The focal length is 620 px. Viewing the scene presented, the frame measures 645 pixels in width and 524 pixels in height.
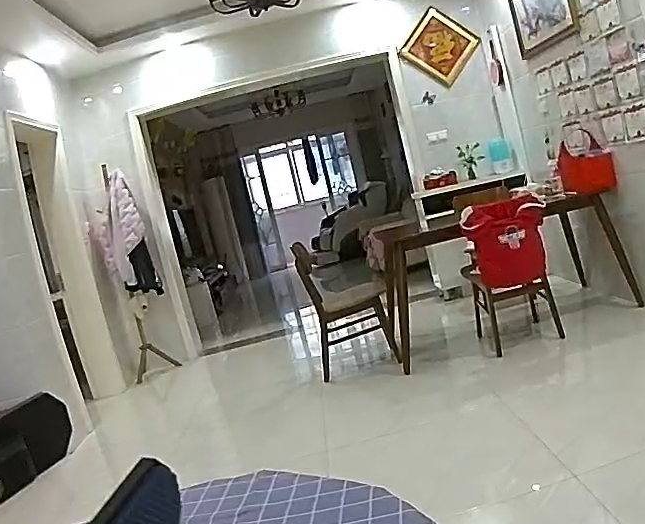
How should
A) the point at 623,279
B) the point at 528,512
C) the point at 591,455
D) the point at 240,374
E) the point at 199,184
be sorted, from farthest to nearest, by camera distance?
1. the point at 199,184
2. the point at 240,374
3. the point at 623,279
4. the point at 591,455
5. the point at 528,512

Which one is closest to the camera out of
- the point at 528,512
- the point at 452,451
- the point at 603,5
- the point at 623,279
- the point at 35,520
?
the point at 528,512

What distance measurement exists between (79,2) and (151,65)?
3.896 feet

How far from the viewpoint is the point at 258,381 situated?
150.83 inches

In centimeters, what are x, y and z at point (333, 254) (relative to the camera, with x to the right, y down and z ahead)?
(9.3, -6.6, 528.2)

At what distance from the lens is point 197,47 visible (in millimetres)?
4715

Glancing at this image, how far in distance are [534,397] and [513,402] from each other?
93 mm

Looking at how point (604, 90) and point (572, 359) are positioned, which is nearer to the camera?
point (572, 359)

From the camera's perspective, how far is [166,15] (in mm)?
4306

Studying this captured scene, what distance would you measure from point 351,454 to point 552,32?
2.80m

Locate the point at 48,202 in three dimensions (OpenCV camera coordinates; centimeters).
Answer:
(-205.1, -44.6, 426.1)

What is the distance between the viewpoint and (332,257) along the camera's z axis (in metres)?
5.29

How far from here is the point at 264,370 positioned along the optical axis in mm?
4017

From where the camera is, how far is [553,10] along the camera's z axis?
11.101 feet

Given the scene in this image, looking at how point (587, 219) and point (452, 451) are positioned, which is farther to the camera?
point (587, 219)

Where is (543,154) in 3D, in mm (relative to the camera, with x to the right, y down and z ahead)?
(1542, -775, 4123)

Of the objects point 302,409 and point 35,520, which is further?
point 302,409

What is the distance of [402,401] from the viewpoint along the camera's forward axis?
2.84 m

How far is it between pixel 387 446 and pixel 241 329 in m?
2.98

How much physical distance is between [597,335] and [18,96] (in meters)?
3.84

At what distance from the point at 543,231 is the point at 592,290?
22.93 inches

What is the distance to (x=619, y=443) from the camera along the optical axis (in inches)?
72.22

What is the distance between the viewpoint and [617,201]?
3.24 metres
